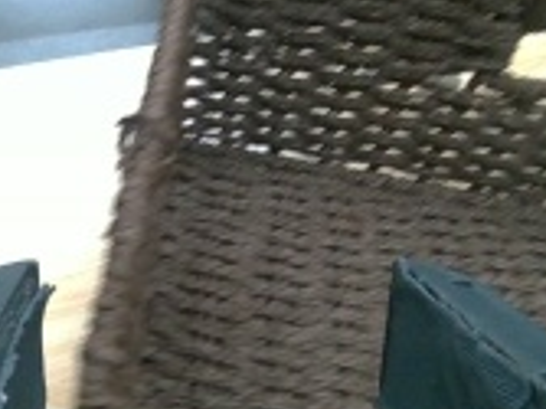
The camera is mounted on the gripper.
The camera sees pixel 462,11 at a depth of 0.34 meters.
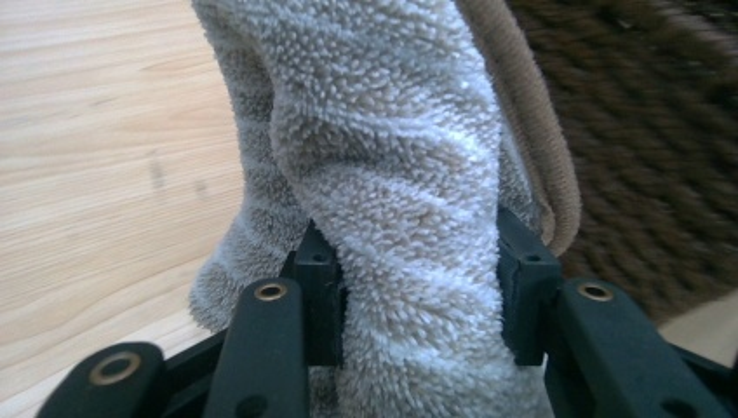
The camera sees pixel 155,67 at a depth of 0.27 meters.
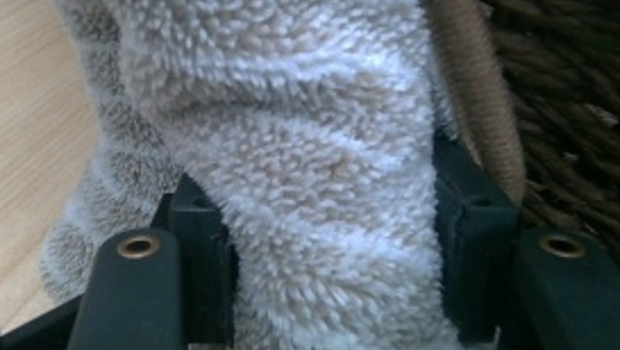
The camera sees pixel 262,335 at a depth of 0.08 meters.
